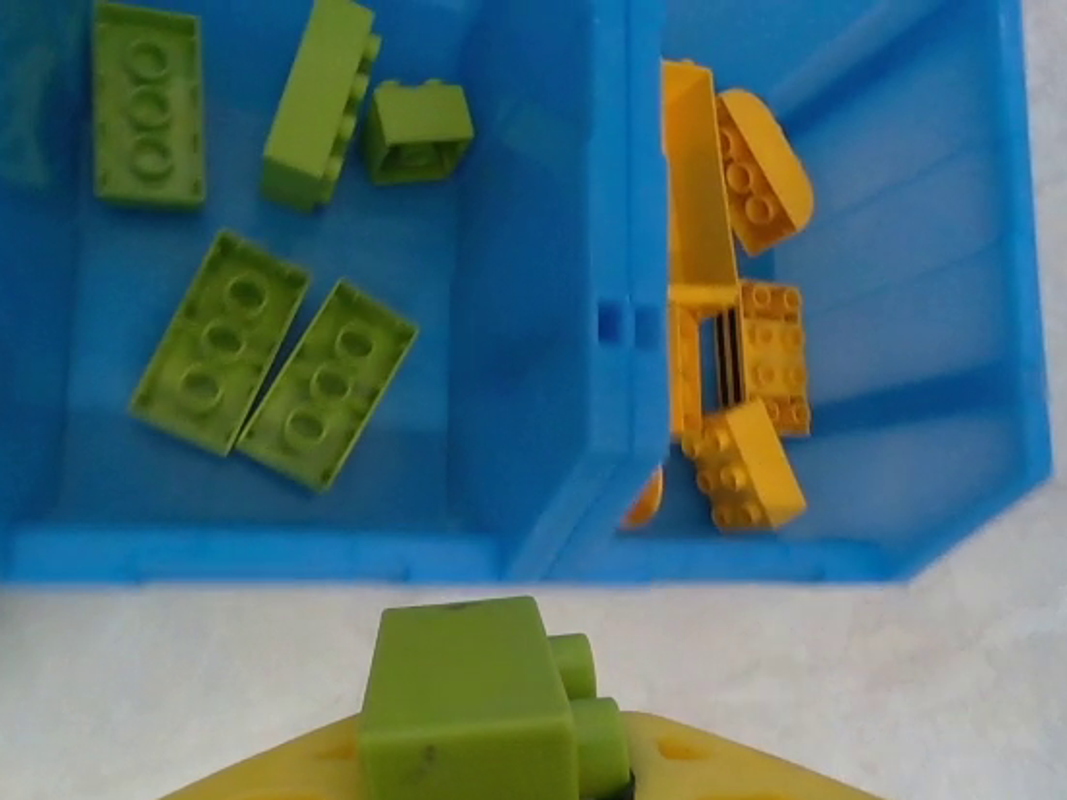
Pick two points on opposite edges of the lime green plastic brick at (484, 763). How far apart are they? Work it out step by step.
Physical size ~ 1.9 cm
Endpoints: (361, 763), (578, 763)
Size in pixels = 578 - 361 = 217 px
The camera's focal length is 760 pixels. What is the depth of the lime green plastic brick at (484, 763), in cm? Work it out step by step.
Distance = focal length * physical size / size in pixels = 760 * 1.9 / 217 = 6.7 cm
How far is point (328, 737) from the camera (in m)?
0.08
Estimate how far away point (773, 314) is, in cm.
31.9
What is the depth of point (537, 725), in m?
0.07
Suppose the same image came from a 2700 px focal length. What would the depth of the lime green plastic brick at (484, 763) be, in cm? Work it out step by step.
Distance = focal length * physical size / size in pixels = 2700 * 1.9 / 217 = 23.6 cm
